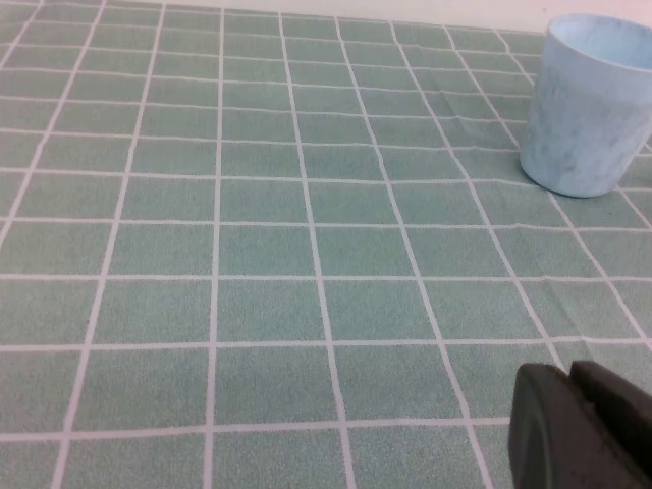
How far from the camera would you say the spot at pixel x=413, y=252 is?
Answer:
12.7 inches
I want to know how far the spot at pixel x=103, y=442 is from the camera.
Answer:
8.6 inches
Of the spot at pixel x=615, y=187 and the spot at pixel x=612, y=399, is the latter farther from the camera?
Answer:
nope
What's the z-distance of the spot at pixel x=402, y=68 from the camera?
Answer:
19.7 inches
Report the depth value at the spot at pixel x=227, y=390.
Answer:
9.5 inches
Please tell me the depth of the spot at pixel x=441, y=283 as seen from the camera.
Answer:
12.0 inches
How far from the spot at pixel x=612, y=399 is the spot at pixel x=441, y=283?
Answer:
8.2 inches
